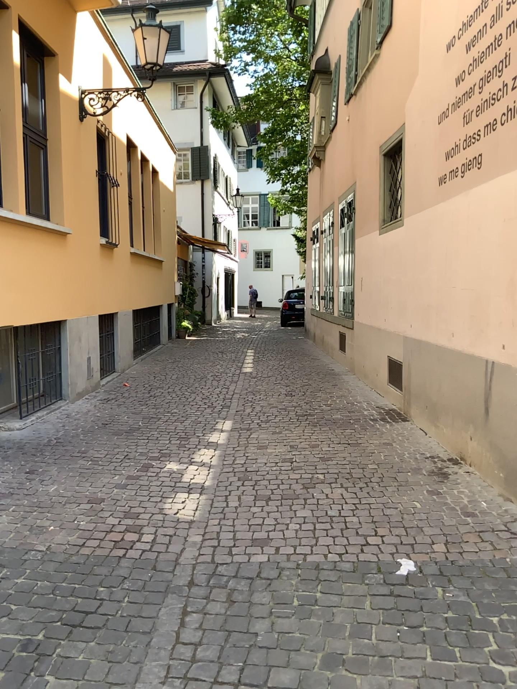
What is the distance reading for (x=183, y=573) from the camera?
3.02m

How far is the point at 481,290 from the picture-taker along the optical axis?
431 centimetres

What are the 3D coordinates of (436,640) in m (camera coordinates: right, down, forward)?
(0.74, 1.25, 2.41)

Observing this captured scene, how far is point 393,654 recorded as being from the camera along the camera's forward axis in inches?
91.9

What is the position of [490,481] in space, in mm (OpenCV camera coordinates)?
(1683, 1018, 4191)

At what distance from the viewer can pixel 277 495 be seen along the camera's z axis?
13.5 feet

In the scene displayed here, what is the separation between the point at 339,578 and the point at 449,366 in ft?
8.21

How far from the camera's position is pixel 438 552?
3.17 meters

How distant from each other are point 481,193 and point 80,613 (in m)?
3.79

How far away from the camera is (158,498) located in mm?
4055

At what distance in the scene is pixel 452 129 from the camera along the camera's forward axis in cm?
469

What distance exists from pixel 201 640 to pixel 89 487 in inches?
79.9

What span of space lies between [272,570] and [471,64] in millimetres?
3888

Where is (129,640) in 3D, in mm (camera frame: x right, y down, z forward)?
(-554, 1269, 2441)

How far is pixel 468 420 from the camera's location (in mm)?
4543

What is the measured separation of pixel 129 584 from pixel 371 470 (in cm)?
225

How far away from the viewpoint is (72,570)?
3006mm
